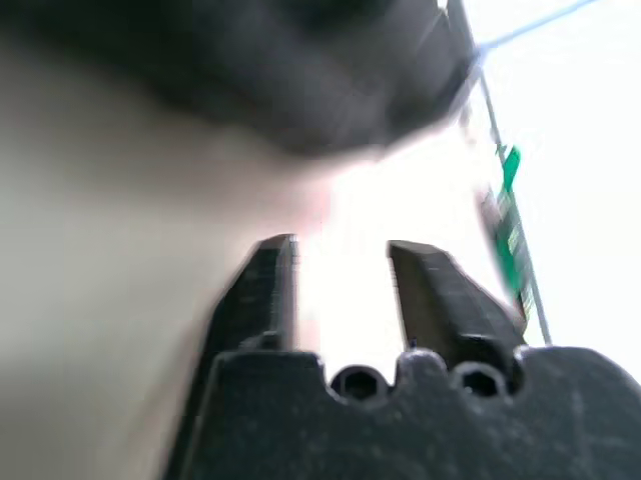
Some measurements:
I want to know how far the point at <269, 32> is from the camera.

118 millimetres

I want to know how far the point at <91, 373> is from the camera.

94 millimetres

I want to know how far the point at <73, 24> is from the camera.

103 millimetres

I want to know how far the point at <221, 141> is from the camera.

136 millimetres

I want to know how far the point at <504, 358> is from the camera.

66 millimetres

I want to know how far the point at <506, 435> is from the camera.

50 millimetres

